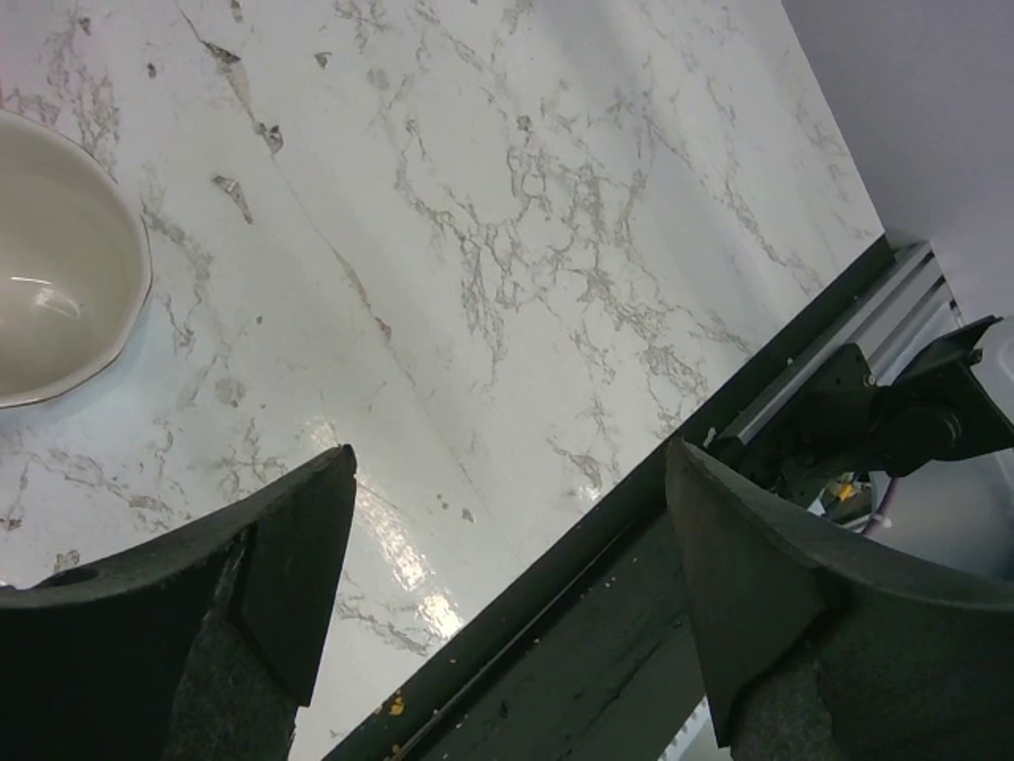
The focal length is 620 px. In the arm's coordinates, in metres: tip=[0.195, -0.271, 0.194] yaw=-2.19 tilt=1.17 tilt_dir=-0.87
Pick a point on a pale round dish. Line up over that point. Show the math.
Pale round dish: pixel (75, 257)
Spot straight below the gripper: (325, 491)
Gap right in the image ≈ -0.112 m
Gap up in the image ≈ 0.088 m
Image right, in the arm's axes = (cos(yaw), sin(yaw)) = (cos(-2.19), sin(-2.19)) = (-0.580, -0.814)
Image up, in the arm's axes = (-sin(yaw), cos(yaw)) = (0.814, -0.580)
Move = gap right × image right + gap up × image up = -0.112 × (-0.580, -0.814) + 0.088 × (0.814, -0.580) = (0.137, 0.040) m
Goal = tip + move = (0.195, -0.271) + (0.137, 0.040) = (0.332, -0.231) m
Distance to move = √(0.137² + 0.040²) = 0.143 m
Lined up to begin with (within 0.02 m)? 0.143 ≥ 0.02, so no
